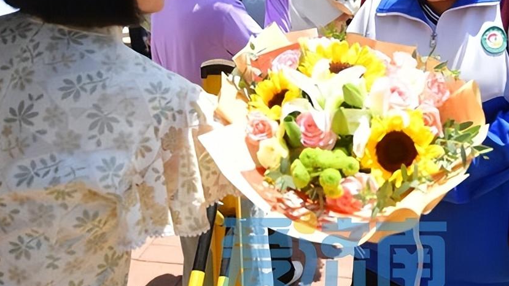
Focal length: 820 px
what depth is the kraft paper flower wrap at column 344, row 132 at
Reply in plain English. Roughly 1.48 m from the viewpoint.
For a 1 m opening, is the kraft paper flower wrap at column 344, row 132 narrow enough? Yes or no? Yes.
